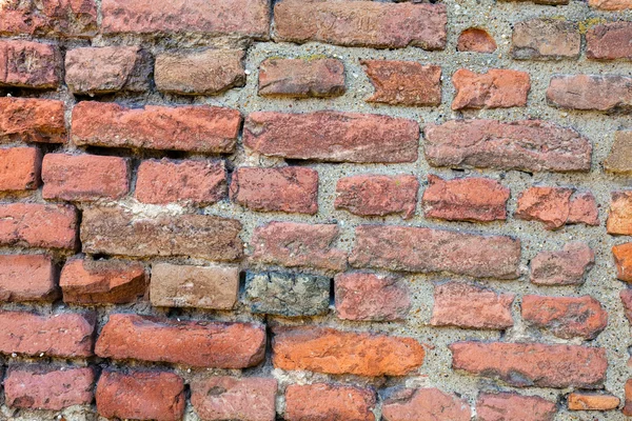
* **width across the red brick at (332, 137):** 9 inches
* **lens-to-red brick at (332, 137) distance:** 40 inches
